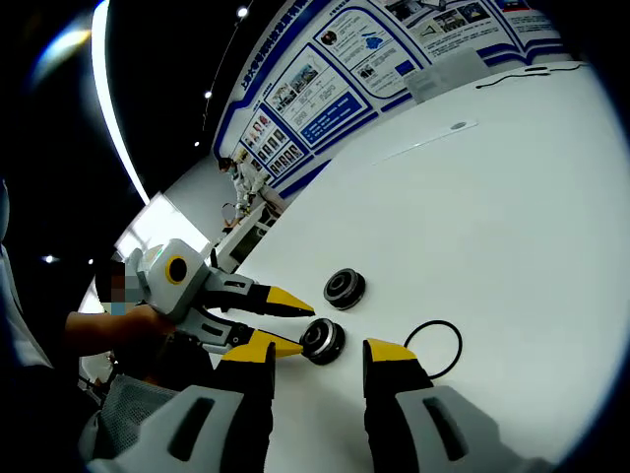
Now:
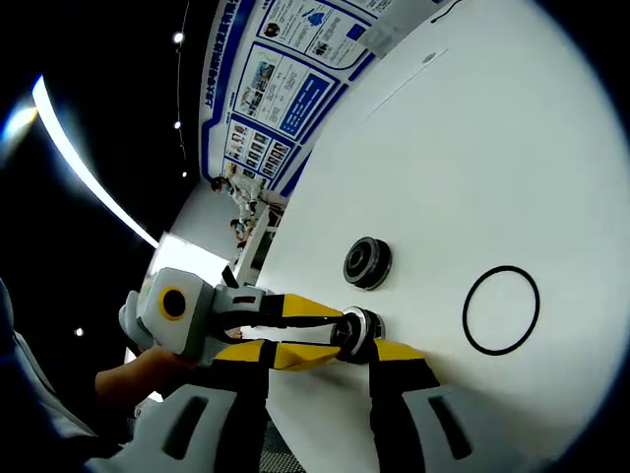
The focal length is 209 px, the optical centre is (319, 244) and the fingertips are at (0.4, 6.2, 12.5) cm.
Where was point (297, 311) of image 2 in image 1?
[278, 301]
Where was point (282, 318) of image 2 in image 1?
[264, 304]
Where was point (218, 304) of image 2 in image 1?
[210, 282]
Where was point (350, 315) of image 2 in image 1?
[322, 324]
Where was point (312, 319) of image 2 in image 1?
[289, 309]
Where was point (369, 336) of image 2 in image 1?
[332, 344]
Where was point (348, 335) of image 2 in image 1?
[316, 339]
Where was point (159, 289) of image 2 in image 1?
[169, 254]
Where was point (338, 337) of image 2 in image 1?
[307, 338]
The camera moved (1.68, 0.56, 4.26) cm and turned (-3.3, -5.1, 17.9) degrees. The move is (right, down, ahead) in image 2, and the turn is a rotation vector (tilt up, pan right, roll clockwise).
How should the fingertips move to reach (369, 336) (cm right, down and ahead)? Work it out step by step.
In image 1: (332, 344)
Lens distortion: small
Without the rotation = (332, 344) rotated by (3.3, 5.1, -17.9) degrees = (378, 320)
Disparity in y = 320 - 336 = -16 px
Pixels from centre = 320 - 244 = 76 px
Depth = (focal length * move down - pixels from centre * move ahead) / disparity = (209 * 0.56 - 76 * 4.26) / (-16) = (117.04 - 323.76) / (-16) = -206.72 / (-16) = 12.9 cm
Right of the camera ~ 3.4 cm
Down from the camera ~ 6.2 cm
From the fingertips = (right, down, depth) - fingertips = (3.4, 6.2, 12.9) - (0.4, 6.2, 12.5) = (3.0, 0.0, 0.4) cm
Between the fingers? maybe
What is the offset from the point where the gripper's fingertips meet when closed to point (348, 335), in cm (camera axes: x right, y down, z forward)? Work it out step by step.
In image 1: (316, 339)
Lens distortion: too large to triangulate
Depth by eye ~ 13.2 cm
Right of the camera ~ 2.0 cm
Down from the camera ~ 6.2 cm
From the fingertips = (right, down, depth) - fingertips = (2.0, 6.2, 13.2) - (0.4, 6.2, 12.5) = (1.6, 0.0, 0.7) cm
Between the fingers? maybe
